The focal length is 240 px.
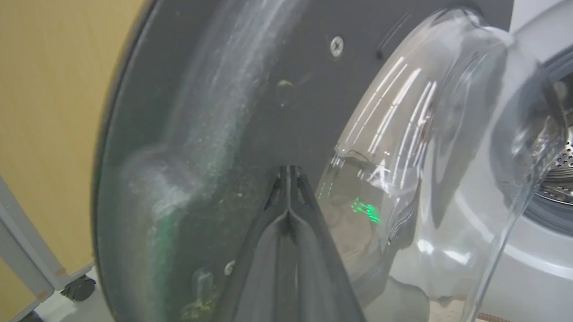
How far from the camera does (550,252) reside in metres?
0.398

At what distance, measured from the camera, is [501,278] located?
17.83 inches

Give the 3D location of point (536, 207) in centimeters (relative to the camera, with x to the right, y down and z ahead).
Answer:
(44.3, 8.3, 38.9)

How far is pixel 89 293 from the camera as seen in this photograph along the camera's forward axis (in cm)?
70.4

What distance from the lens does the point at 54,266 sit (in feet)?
2.012

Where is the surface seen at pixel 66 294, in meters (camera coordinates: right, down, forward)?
(-0.646, 0.394, 0.683)

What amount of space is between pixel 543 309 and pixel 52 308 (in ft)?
4.043

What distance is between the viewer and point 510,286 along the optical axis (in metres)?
0.449

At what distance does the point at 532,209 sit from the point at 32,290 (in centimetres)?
114.4

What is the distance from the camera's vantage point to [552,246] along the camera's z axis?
39.2 centimetres

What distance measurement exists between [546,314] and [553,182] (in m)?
0.289

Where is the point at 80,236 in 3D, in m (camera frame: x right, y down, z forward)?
(-0.537, 0.197, 0.614)

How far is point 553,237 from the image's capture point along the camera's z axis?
1.269 feet

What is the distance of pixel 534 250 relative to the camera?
0.412 metres

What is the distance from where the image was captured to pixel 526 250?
41.9cm
